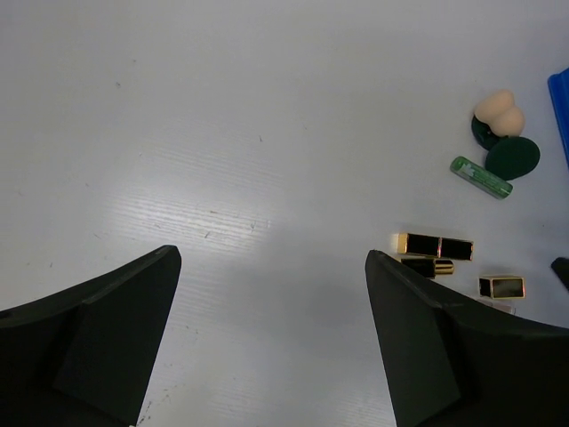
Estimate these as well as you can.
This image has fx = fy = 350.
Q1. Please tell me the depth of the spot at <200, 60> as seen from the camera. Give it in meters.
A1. It's 0.39 m away.

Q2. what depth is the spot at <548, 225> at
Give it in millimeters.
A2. I'd say 400 mm.

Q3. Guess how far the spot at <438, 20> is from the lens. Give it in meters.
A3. Close to 0.41 m.

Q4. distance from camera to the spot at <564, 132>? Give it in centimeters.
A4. Depth: 40 cm.

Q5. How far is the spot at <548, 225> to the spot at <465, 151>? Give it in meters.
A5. Looks like 0.13 m.

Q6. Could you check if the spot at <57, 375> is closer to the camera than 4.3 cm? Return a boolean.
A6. false

